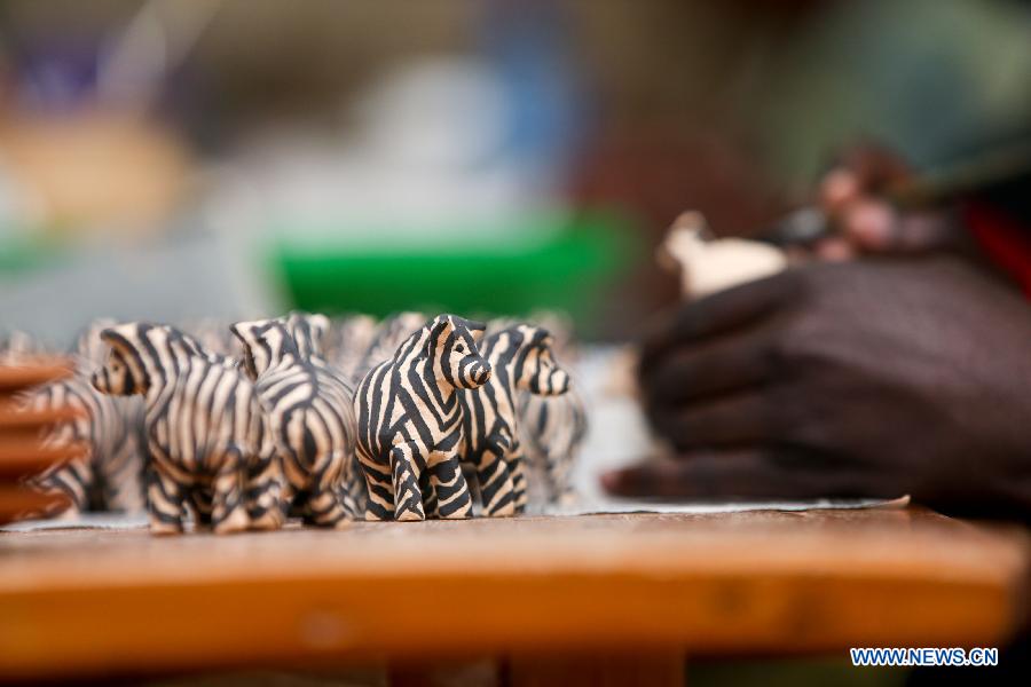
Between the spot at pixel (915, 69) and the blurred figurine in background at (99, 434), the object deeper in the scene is the spot at pixel (915, 69).
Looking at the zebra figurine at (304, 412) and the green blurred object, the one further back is the green blurred object.
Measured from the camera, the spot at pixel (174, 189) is 41.8 in away.
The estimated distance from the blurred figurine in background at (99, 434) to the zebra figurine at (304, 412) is 4.9 in.
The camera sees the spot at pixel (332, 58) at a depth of 43.0 in.
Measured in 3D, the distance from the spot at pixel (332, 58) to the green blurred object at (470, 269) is 8.7 in.
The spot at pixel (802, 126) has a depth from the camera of 43.5 in.
